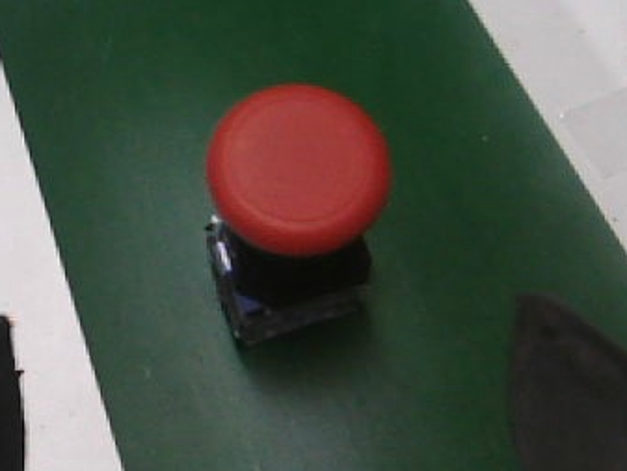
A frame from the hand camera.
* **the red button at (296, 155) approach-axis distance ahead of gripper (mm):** 74
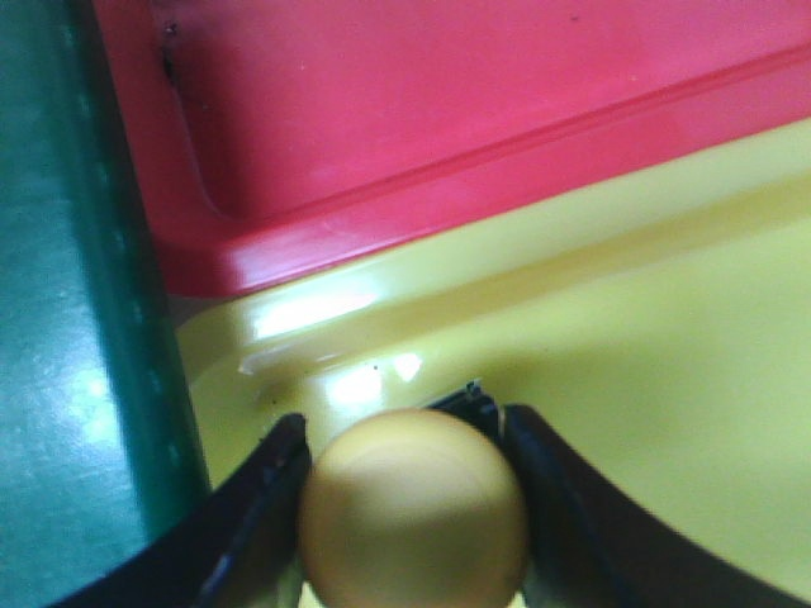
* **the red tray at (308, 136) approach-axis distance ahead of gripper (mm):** 100
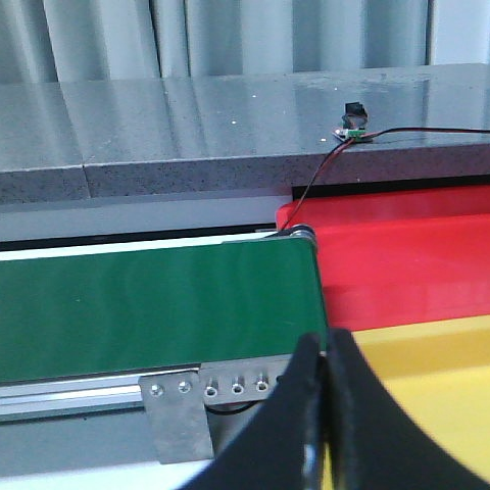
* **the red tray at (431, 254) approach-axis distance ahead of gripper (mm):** 393
